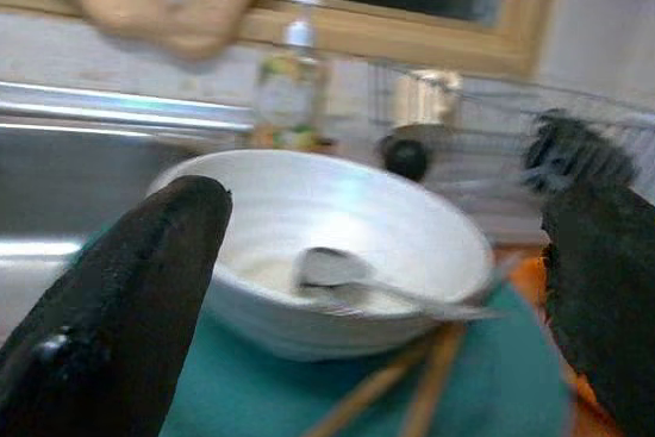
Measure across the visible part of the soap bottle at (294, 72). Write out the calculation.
True size ≈ 7.3 cm
Edge pixels: (260, 69), (327, 76)
Size in pixels = √((327 − 260)² + (76 − 69)²) = 67 px
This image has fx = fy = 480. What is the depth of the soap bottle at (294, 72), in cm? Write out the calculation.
Distance = focal length × true size ÷ size in pixels = 480 × 7.3 ÷ 67 = 52.3 cm
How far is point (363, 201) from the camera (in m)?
0.304
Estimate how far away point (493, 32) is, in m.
0.749
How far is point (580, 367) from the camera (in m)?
0.084
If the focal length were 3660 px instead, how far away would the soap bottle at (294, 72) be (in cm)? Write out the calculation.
Distance = focal length × true size ÷ size in pixels = 3660 × 7.3 ÷ 67 = 398.8 cm
